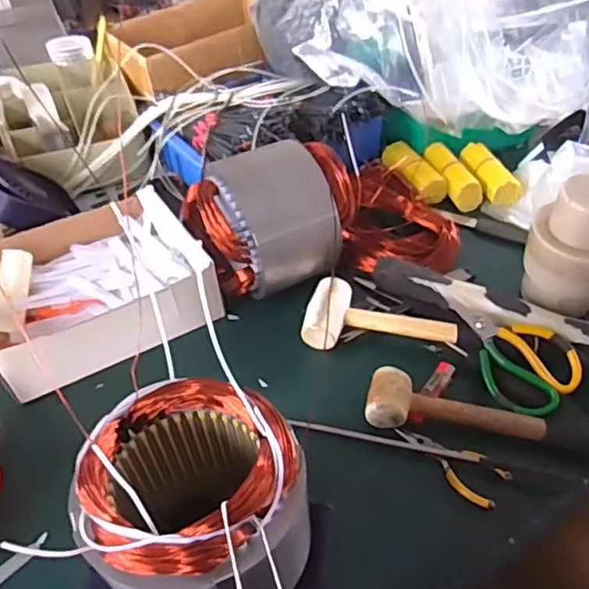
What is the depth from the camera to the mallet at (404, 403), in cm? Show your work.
Edge pixels: (364, 407), (546, 422)
Real span across the view ~ 19.0 cm
Span in the image = sqrt((546 - 364)**2 + (422 - 407)**2) = 183 px
Focal length ~ 580 px
Distance = focal length * real span / span in the image = 580 * 19.0 / 183 = 60.2 cm
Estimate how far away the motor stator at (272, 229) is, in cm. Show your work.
Edge pixels: (192, 235), (337, 180)
Real span across the view ~ 17.9 cm
Span in the image = sqrt((337 - 192)**2 + (235 - 180)**2) = 155 px
Distance = focal length * real span / span in the image = 580 * 17.9 / 155 = 67.0 cm
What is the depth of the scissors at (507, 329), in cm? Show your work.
Edge pixels: (411, 276), (588, 343)
Real span across the view ~ 21.8 cm
Span in the image = sqrt((588 - 411)**2 + (343 - 276)**2) = 189 px
Distance = focal length * real span / span in the image = 580 * 21.8 / 189 = 66.9 cm
